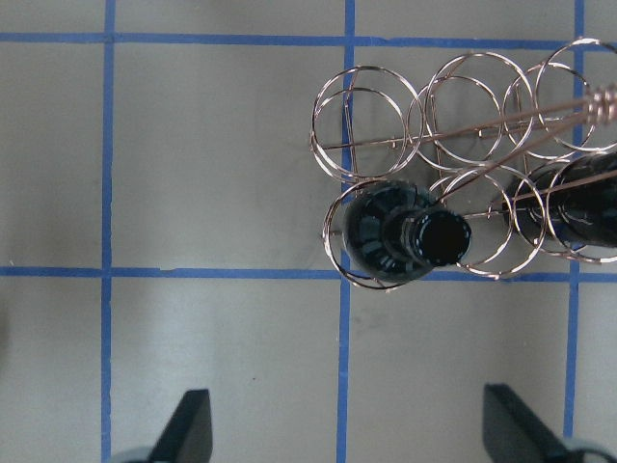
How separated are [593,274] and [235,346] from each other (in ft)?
1.237

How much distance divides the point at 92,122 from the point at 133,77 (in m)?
0.062

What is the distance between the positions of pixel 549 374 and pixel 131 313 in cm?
43.8

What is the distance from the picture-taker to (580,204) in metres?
0.324

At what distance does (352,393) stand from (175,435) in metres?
0.373

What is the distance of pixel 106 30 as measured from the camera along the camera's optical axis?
0.447 metres

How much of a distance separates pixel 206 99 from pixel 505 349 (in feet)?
1.311

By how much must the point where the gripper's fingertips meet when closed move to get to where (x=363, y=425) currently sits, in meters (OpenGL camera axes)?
(0.041, -0.145, -0.303)

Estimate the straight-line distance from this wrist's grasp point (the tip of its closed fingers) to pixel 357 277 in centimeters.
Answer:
29.7

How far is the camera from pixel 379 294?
1.504ft

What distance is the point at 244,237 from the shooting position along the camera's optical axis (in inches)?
17.92

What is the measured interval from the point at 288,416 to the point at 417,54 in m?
0.393

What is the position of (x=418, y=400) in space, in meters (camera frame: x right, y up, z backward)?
(0.109, -0.179, -0.462)

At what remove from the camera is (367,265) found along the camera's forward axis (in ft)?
0.992

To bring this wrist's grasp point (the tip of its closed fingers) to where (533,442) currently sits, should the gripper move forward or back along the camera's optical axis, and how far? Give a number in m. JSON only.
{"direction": "back", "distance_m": 0.048}

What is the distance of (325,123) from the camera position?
0.453 meters

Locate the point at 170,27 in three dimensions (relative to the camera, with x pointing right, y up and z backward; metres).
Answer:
(-0.145, 0.203, -0.448)

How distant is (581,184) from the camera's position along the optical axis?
0.315 meters

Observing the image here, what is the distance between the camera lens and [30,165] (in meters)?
0.450

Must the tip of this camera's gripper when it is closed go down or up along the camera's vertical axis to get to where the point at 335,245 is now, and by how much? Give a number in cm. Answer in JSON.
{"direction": "up", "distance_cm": 4.3}

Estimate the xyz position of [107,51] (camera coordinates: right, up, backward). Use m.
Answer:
(-0.208, 0.178, -0.448)

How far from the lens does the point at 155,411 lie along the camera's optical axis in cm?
46.0
